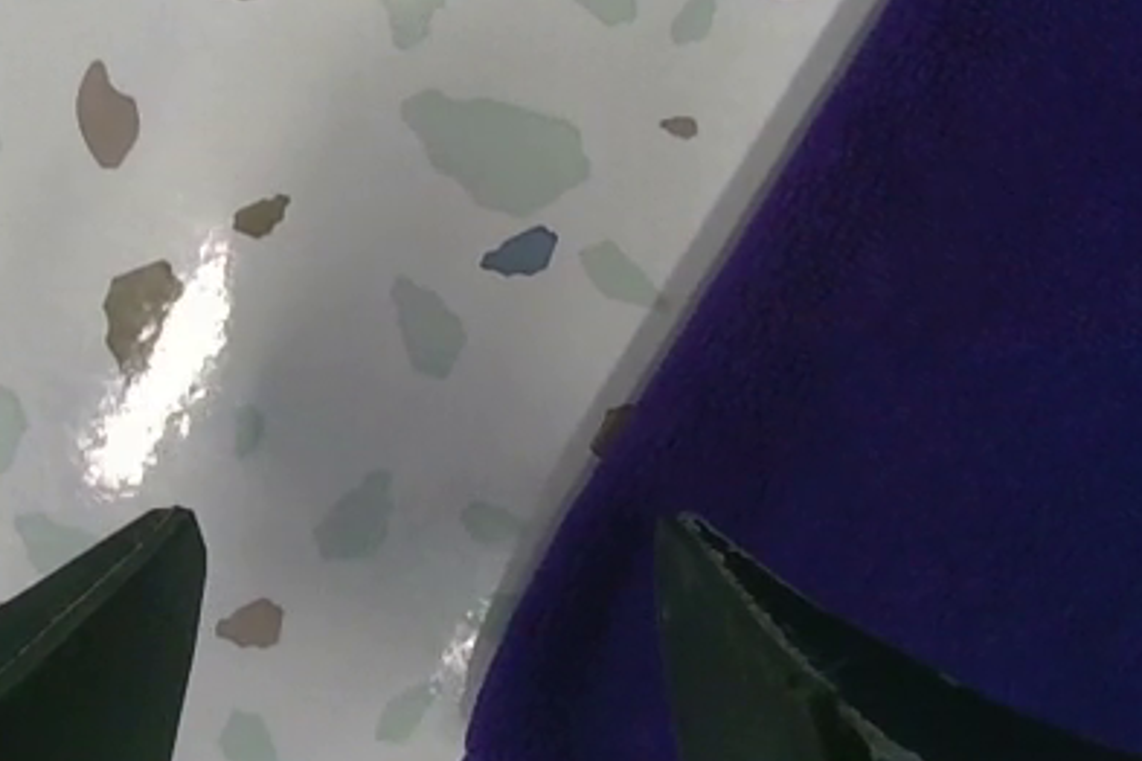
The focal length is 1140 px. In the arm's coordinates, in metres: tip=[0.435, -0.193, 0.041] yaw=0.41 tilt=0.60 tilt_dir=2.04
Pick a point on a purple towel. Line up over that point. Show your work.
Purple towel: at (1033, 376)
Where the gripper would land: (437, 463)
Error right in the image ≈ 0.087 m
Error up in the image ≈ 0.015 m
Image right, in the arm's axes = (cos(yaw), sin(yaw)) = (cos(0.41), sin(0.41)) = (0.917, 0.399)
Image up, in the arm's axes = (-sin(yaw), cos(yaw)) = (-0.399, 0.917)
Move = error right × image right + error up × image up = 0.087 × (0.917, 0.399) + 0.015 × (-0.399, 0.917) = (0.074, 0.048) m
New position = tip + move = (0.435, -0.193) + (0.074, 0.048) = (0.509, -0.145) m
Distance to move = √(0.074² + 0.048²) = 0.088 m
Lined up before moving (within 0.02 m)? 0.088 ≥ 0.02, so no
